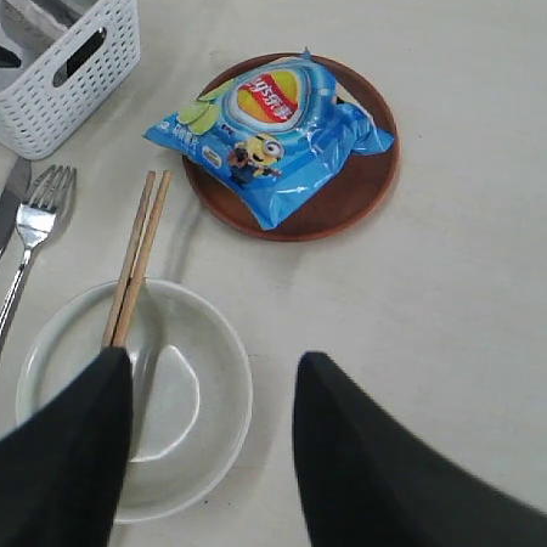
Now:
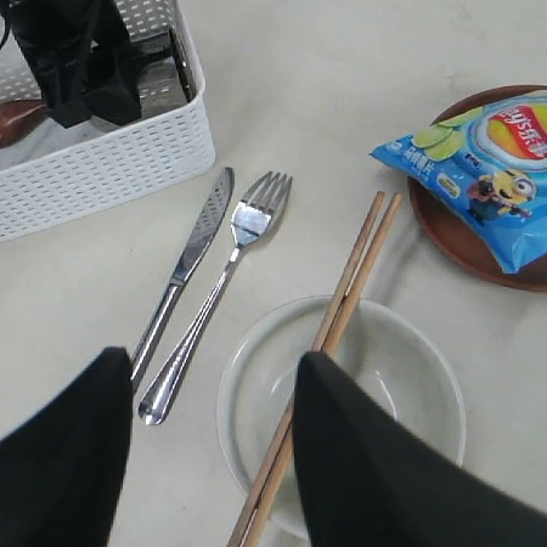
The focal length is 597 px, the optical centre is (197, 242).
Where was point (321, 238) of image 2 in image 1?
[111, 224]
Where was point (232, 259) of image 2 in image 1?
[24, 261]
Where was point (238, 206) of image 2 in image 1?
[21, 207]
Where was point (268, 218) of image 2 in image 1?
[52, 215]
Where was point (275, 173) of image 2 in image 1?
[58, 166]
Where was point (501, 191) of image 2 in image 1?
[254, 155]
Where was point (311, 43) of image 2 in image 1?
hidden
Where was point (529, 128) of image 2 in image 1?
[271, 93]
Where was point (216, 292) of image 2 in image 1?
[12, 297]
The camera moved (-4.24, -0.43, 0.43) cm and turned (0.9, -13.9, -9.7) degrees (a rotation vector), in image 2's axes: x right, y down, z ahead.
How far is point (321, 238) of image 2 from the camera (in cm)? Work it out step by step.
In image 1: (111, 224)
Lens distortion: small
Corrected for the turn = (111, 224) rotated by (-0.9, 13.9, 9.7) degrees = (259, 232)
Disparity in x = 259 - 321 = -62 px
Pixels from centre = 259 - 197 = 62 px
Depth = (focal length · move right - pixels from centre · move ahead) / disparity = (597 · (-4.24) - 62 · 0.43) / (-62) = (-2531.28 - 26.66) / (-62) = -2557.94 / (-62) = 41.3 cm
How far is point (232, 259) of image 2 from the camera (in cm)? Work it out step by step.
In image 1: (24, 261)
Lens distortion: small
Corrected for the turn = (24, 261) rotated by (-0.9, 13.9, 9.7) degrees = (171, 253)
Disparity in x = 171 - 232 = -61 px
Pixels from centre = 171 - 197 = -26 px
Depth = (focal length · move right - pixels from centre · move ahead) / disparity = (597 · (-4.24) - (-26) · 0.43) / (-61) = (-2531.28 - (-11.18)) / (-61) = -2520.1 / (-61) = 41.3 cm
